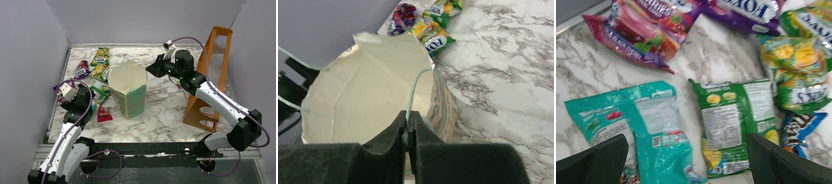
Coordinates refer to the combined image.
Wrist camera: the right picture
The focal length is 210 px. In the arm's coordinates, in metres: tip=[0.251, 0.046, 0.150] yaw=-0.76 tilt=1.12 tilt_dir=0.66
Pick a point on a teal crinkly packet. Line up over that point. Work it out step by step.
Teal crinkly packet: at (653, 141)
Where the gripper would land: (664, 146)
Offset right in the image ≈ -0.013 m
Offset up in the image ≈ 0.005 m
Image right, in the arm's axes = (cos(yaw), sin(yaw)) = (cos(-0.76), sin(-0.76)) = (0.725, -0.689)
Image up, in the arm's axes = (-sin(yaw), cos(yaw)) = (0.689, 0.725)
Move = offset right × image right + offset up × image up = -0.013 × (0.725, -0.689) + 0.005 × (0.689, 0.725) = (-0.006, 0.013) m
Goal = tip + move = (0.251, 0.046) + (-0.006, 0.013) = (0.245, 0.059) m
Length of the move = √((-0.006)² + 0.013²) = 0.014 m
Lined up before the move (within 0.02 m)? 0.014 < 0.02, so yes
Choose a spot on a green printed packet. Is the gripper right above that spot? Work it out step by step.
Green printed packet: at (734, 122)
Where the gripper would land: (664, 146)
Offset right in the image ≈ 0.094 m
Offset up in the image ≈ 0.033 m
Image right, in the arm's axes = (cos(yaw), sin(yaw)) = (cos(-0.76), sin(-0.76)) = (0.725, -0.689)
Image up, in the arm's axes = (-sin(yaw), cos(yaw)) = (0.689, 0.725)
Move = offset right × image right + offset up × image up = 0.094 × (0.725, -0.689) + 0.033 × (0.689, 0.725) = (0.091, -0.041) m
Goal = tip + move = (0.251, 0.046) + (0.091, -0.041) = (0.342, 0.005) m
Length of the move = √(0.091² + (-0.041)²) = 0.100 m
Lined up (within 0.02 m)? 0.100 ≥ 0.02, so no
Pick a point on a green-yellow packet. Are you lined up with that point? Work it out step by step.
Green-yellow packet: at (799, 73)
Where the gripper would land: (664, 146)
Offset right in the image ≈ 0.212 m
Offset up in the image ≈ 0.118 m
Image right, in the arm's axes = (cos(yaw), sin(yaw)) = (cos(-0.76), sin(-0.76)) = (0.725, -0.689)
Image up, in the arm's axes = (-sin(yaw), cos(yaw)) = (0.689, 0.725)
Move = offset right × image right + offset up × image up = 0.212 × (0.725, -0.689) + 0.118 × (0.689, 0.725) = (0.235, -0.061) m
Goal = tip + move = (0.251, 0.046) + (0.235, -0.061) = (0.486, -0.015) m
Length of the move = √(0.235² + (-0.061)²) = 0.243 m
Lined up (within 0.02 m)? 0.243 ≥ 0.02, so no
